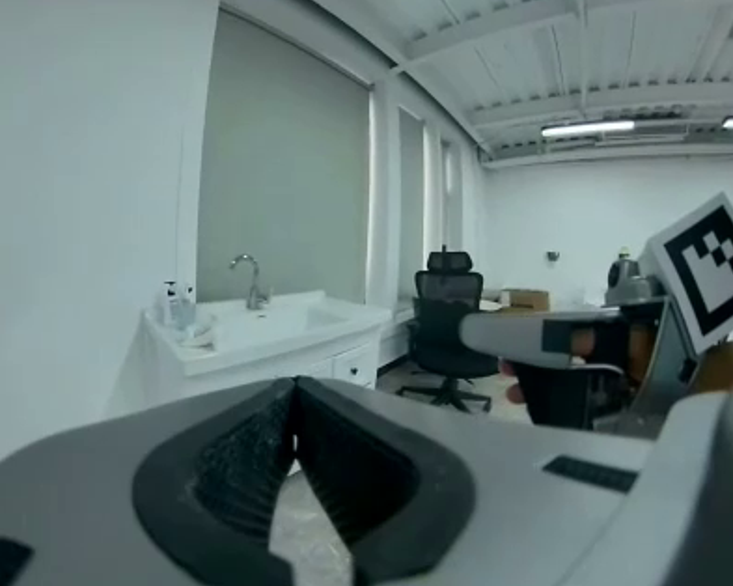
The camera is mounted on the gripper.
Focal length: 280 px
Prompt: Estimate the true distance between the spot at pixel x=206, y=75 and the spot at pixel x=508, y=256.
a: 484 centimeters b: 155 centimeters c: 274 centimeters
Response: a

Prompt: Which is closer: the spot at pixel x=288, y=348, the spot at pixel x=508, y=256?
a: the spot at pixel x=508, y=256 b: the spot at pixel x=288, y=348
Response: b

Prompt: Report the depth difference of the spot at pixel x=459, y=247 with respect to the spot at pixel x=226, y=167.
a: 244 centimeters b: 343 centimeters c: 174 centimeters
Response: a

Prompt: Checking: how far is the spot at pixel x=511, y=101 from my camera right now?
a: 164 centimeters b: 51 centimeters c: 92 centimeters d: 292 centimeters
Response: d

